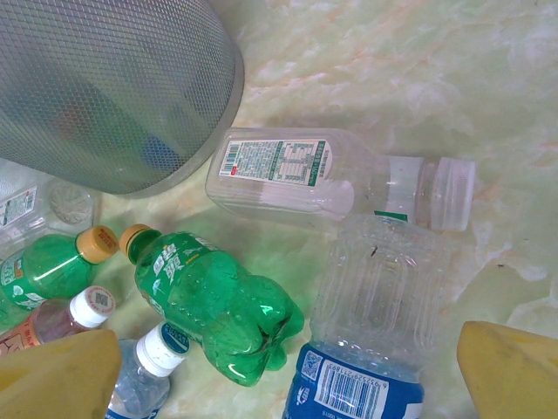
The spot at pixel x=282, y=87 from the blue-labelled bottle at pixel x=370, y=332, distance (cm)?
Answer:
22.9 cm.
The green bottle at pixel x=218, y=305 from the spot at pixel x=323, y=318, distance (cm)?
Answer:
6.2 cm.
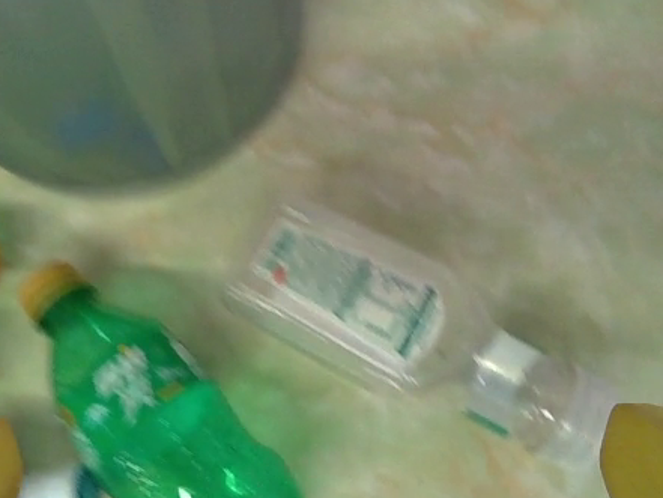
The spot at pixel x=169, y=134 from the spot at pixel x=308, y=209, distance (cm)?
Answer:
7.8 cm.
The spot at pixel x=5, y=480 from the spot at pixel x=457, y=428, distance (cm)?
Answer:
21.9 cm.
